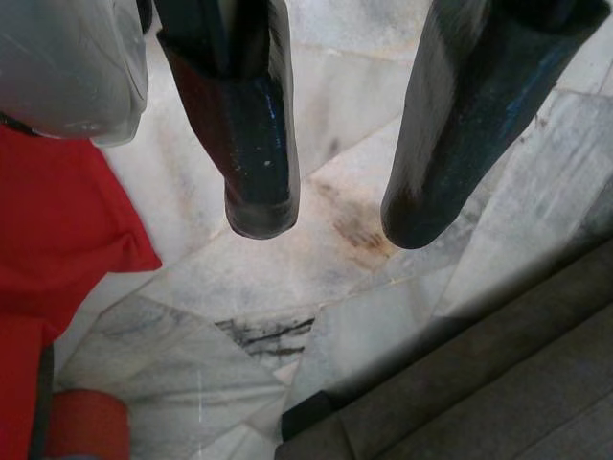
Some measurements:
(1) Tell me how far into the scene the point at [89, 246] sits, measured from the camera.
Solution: Maybe 502 mm.
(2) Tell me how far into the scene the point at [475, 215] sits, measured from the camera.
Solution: Maybe 771 mm.
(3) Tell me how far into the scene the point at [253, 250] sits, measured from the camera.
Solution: Maybe 672 mm.
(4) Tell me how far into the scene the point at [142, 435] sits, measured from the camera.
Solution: Maybe 829 mm.
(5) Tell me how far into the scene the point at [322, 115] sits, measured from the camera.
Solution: Maybe 588 mm.
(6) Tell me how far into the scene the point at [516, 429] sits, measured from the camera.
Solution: Maybe 604 mm.
